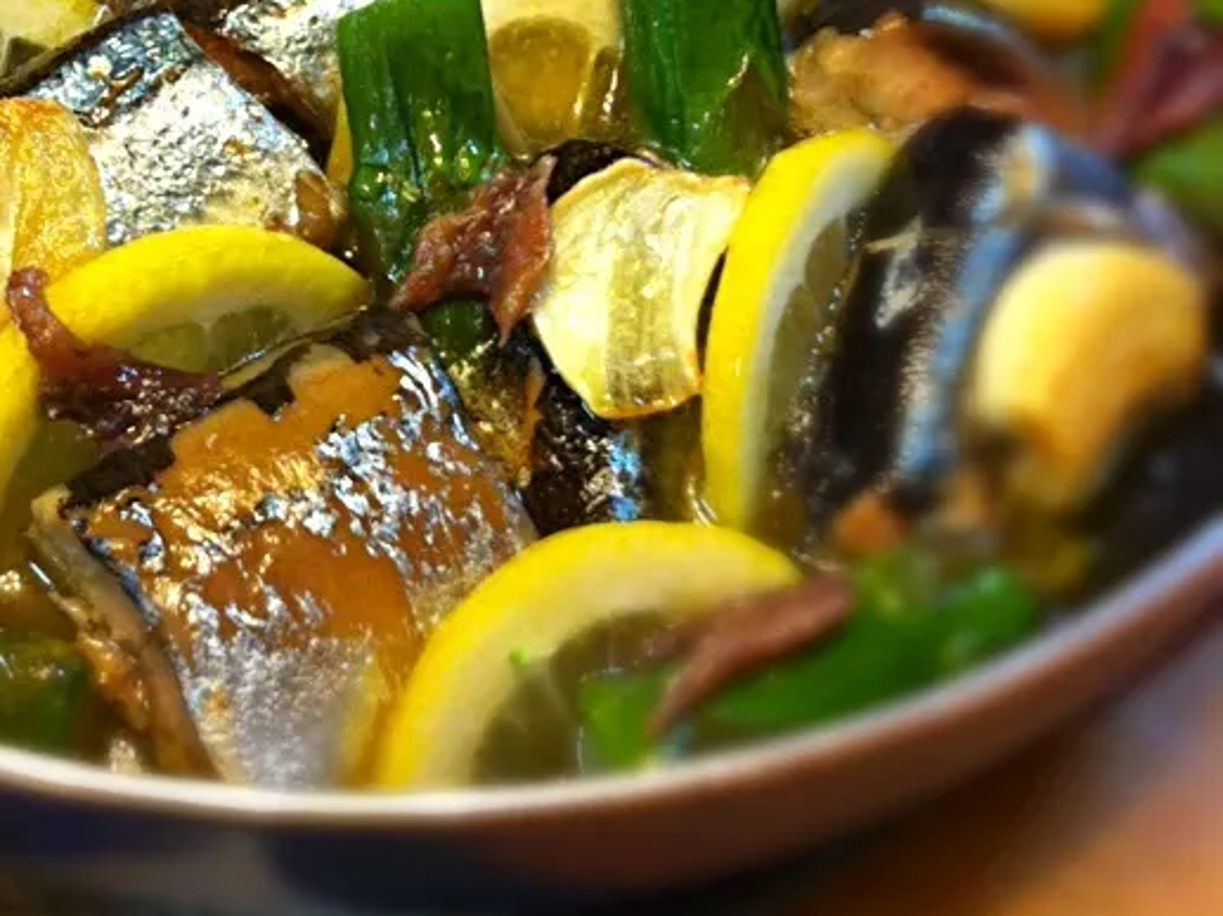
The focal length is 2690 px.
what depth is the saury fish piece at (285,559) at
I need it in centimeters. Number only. 27.7
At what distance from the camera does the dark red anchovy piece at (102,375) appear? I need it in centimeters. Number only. 28.9
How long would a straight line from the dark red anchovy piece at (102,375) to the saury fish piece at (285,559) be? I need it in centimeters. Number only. 2.9
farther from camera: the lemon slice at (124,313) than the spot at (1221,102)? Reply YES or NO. YES
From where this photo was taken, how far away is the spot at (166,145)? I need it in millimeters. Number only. 304
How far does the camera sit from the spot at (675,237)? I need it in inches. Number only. 11.0
